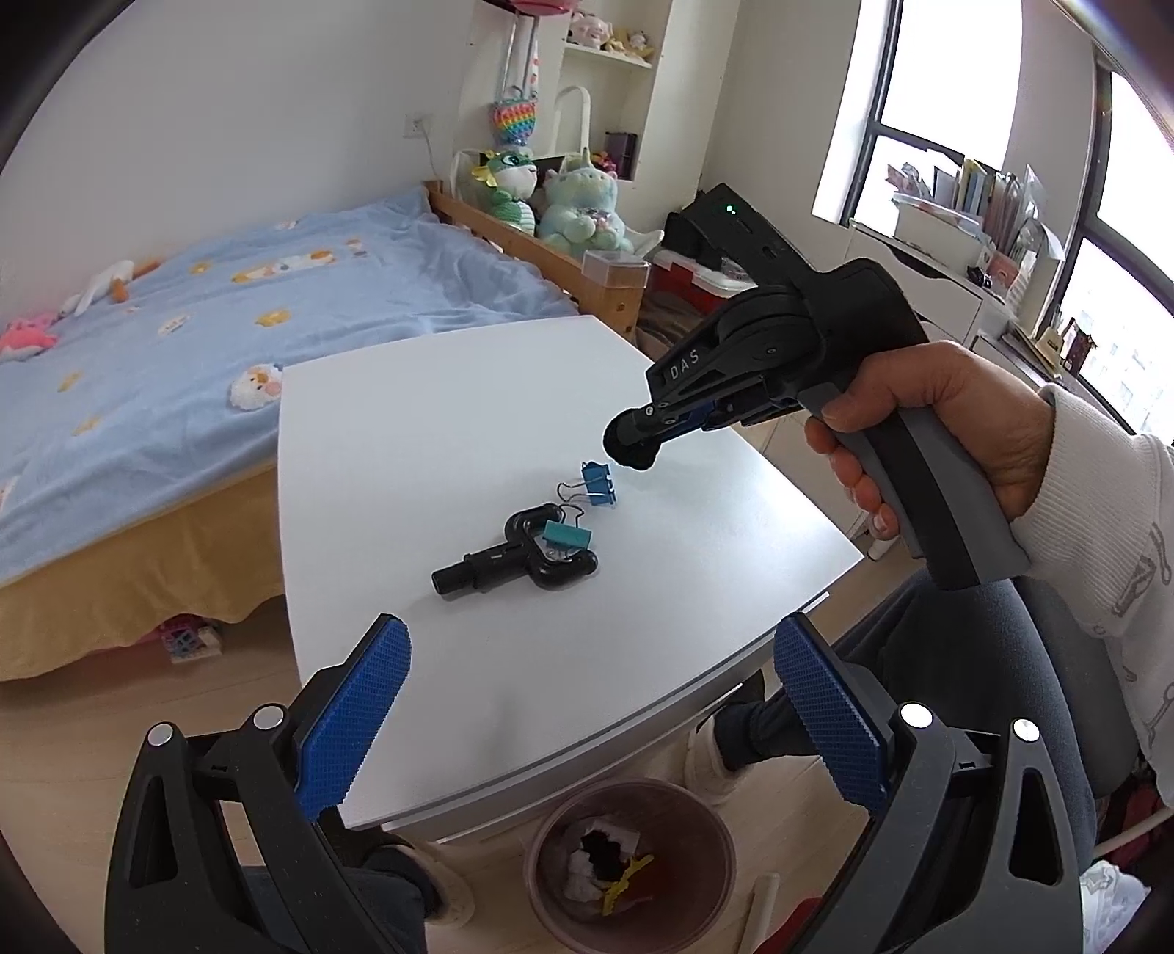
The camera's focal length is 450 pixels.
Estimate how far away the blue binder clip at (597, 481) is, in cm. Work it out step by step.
Real span: about 2.9 cm
Opposite edges: (593, 460), (603, 505)
Span in the image = sqrt((603 - 593)^2 + (505 - 460)^2) = 46 px
Distance from the camera = focal length * real span / span in the image = 450 * 2.9 / 46 = 28.4 cm
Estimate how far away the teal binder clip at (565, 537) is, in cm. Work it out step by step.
Real span: about 2.7 cm
Opposite edges: (541, 530), (590, 544)
Span in the image = sqrt((590 - 541)^2 + (544 - 530)^2) = 51 px
Distance from the camera = focal length * real span / span in the image = 450 * 2.7 / 51 = 23.8 cm
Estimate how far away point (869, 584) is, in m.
0.93
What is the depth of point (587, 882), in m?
0.42
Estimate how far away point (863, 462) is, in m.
0.16
